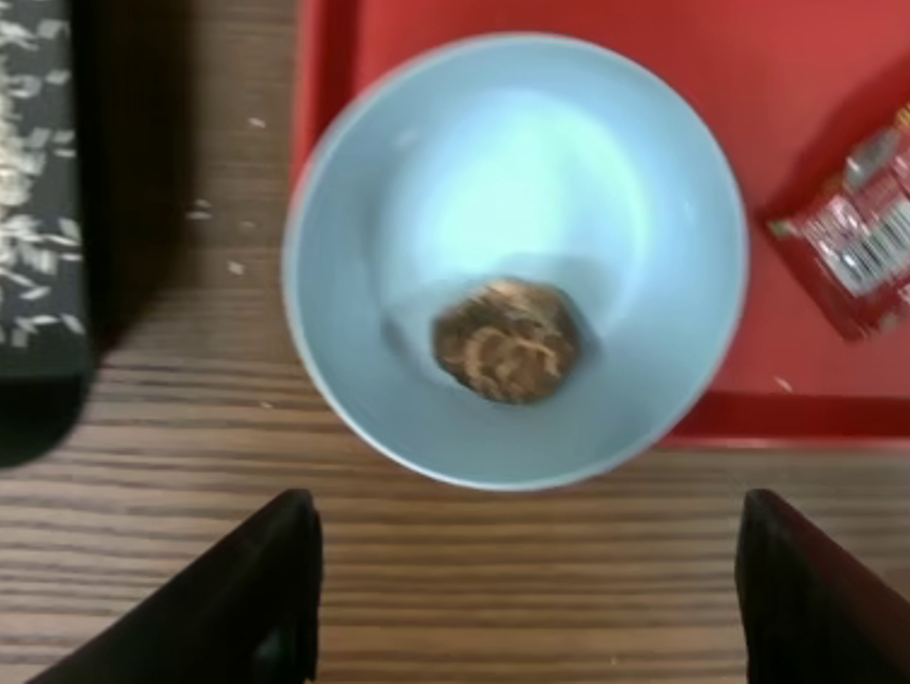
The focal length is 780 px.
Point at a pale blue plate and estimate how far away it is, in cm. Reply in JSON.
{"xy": [521, 162], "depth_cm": 23.9}
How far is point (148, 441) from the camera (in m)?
0.24
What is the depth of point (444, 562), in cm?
26.8
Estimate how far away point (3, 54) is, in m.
0.21
